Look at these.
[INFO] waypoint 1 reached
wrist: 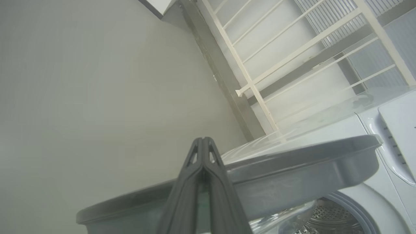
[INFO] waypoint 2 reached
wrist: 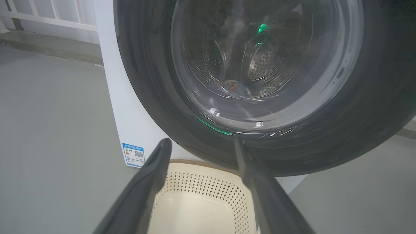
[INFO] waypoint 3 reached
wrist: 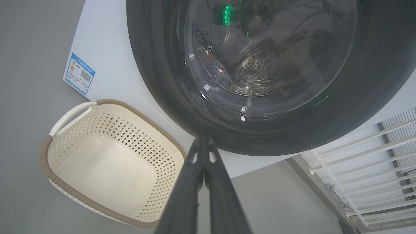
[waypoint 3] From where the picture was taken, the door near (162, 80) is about 32.2 centimetres away.
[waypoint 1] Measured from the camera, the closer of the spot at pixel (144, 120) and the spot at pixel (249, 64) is the spot at pixel (144, 120).
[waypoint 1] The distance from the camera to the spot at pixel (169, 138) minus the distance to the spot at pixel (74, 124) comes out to 22.9 centimetres.
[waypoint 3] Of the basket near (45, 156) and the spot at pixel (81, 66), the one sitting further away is the spot at pixel (81, 66).
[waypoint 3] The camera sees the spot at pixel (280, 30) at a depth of 27.4 centimetres.
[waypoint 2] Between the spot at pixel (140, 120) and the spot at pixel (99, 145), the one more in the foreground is the spot at pixel (140, 120).
